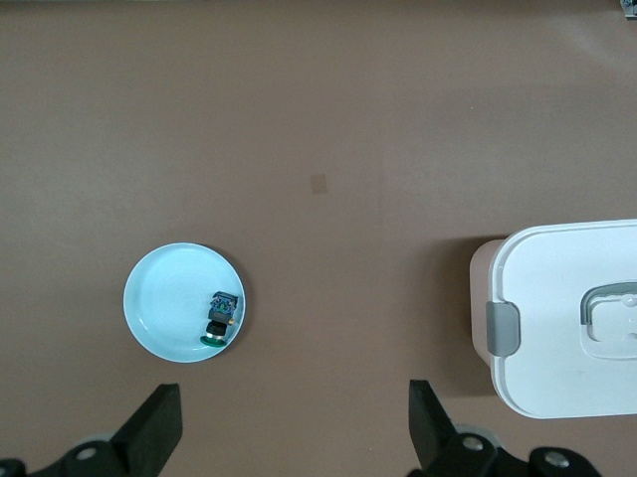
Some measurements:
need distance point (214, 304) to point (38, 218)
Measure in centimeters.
30.8
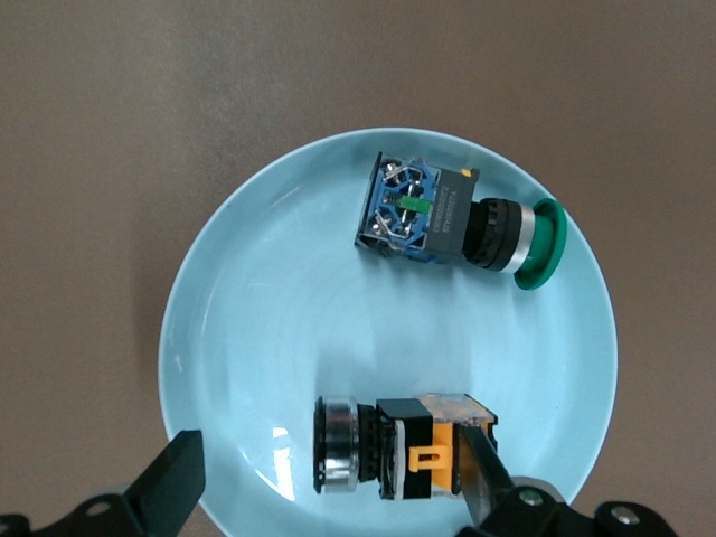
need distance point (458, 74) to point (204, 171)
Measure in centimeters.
12.2
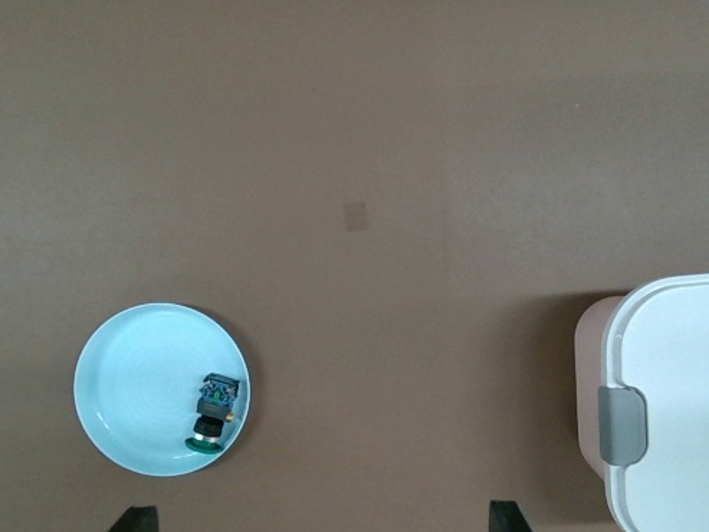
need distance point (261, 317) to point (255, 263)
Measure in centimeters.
5.7
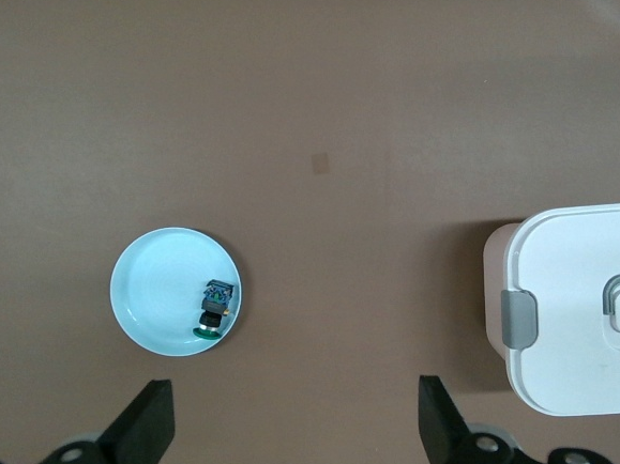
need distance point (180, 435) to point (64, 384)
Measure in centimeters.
18.7
